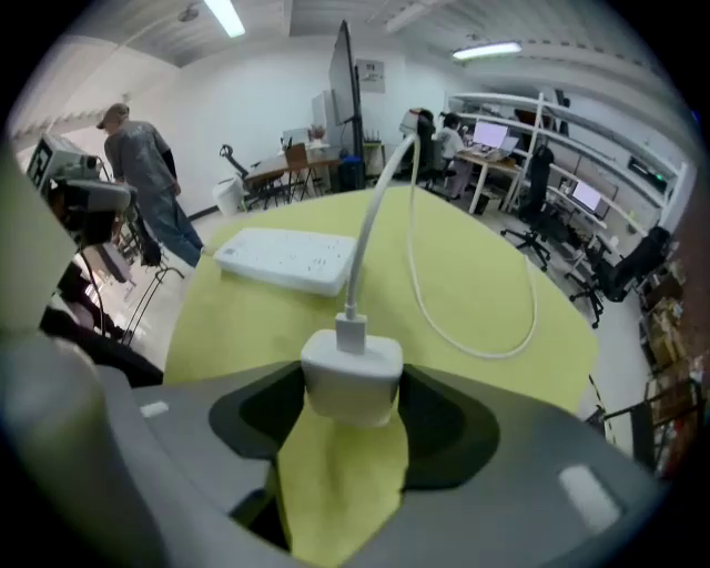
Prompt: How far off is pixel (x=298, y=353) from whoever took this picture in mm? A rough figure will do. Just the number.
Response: 150

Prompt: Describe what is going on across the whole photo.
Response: A gripper holds a white plug-in charger with a white cable attached, above a yellow-green tabletop where a white power strip lies. Behind it is a bright workspace with desks, shelves, screens and black office chairs. A person in a cap stands on the left, and another person is at a desk further back.

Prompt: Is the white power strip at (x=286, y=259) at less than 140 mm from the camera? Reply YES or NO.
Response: NO

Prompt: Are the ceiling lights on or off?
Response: On

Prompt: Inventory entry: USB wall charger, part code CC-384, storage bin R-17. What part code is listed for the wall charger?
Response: The part code listed for the wall charger is CC-384.

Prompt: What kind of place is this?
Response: A workshop or office space

